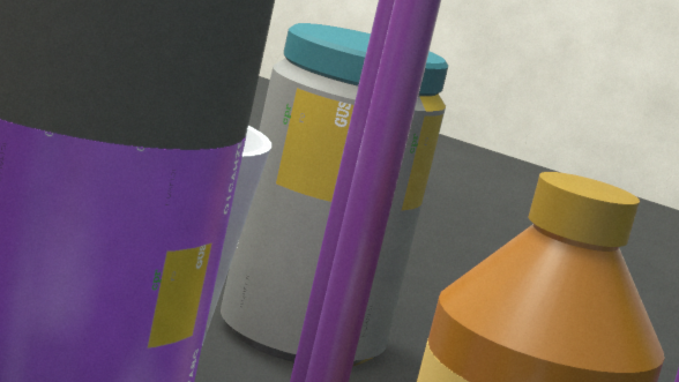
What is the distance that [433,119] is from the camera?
1.934 feet

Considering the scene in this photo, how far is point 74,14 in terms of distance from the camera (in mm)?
273

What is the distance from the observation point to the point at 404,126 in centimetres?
44.1

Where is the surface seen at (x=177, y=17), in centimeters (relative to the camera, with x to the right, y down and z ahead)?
(-3.3, -3.5, 27.9)

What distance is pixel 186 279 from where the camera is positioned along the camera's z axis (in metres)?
0.30

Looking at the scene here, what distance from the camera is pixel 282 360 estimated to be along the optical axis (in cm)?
60.2

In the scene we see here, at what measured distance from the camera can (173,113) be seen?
28.5 cm

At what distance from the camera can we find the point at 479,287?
1.281 feet

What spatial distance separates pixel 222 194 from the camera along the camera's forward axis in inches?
12.09

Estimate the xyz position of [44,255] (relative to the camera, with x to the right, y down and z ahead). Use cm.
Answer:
(-6.2, 1.4, 28.5)

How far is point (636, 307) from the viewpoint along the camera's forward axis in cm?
38.9

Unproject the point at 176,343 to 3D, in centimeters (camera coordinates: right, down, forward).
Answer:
(-3.7, 3.5, 30.9)
